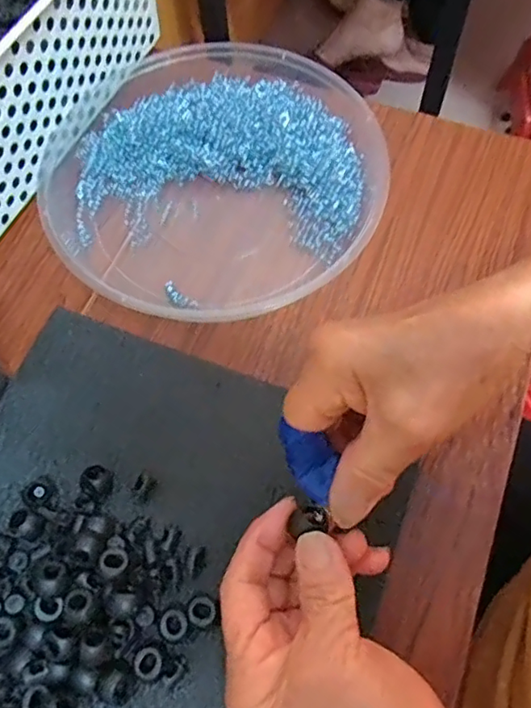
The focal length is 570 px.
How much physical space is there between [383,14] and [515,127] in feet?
1.080

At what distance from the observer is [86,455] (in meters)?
0.335

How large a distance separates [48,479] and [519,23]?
1.417 m

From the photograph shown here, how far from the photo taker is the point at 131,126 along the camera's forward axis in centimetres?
42.1

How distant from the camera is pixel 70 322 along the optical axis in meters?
0.365

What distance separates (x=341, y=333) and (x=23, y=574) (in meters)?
0.215

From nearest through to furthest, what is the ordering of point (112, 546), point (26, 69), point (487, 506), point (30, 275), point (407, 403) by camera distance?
point (407, 403)
point (112, 546)
point (487, 506)
point (26, 69)
point (30, 275)

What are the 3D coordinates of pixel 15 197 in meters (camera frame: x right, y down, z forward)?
(-0.177, -0.111, 0.403)

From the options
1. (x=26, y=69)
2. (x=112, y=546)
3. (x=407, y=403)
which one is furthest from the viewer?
(x=26, y=69)

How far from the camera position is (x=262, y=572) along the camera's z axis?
0.252 metres

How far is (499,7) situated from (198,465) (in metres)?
1.358

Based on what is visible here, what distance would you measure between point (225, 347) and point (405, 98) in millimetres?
979

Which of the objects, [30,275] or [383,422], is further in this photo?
[30,275]

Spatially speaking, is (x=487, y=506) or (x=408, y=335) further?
(x=487, y=506)

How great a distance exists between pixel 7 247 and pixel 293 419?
0.285m

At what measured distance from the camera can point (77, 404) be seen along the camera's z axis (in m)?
0.348

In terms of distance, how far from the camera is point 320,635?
225 millimetres

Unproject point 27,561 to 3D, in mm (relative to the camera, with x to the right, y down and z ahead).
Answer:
(-128, 111, 304)

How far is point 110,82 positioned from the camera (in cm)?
44.6

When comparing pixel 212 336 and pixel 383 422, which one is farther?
pixel 212 336

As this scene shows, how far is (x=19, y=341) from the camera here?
37.5 centimetres

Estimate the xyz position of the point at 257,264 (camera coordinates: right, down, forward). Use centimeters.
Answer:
(-0.5, -6.3, 39.6)

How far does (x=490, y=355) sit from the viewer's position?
219mm
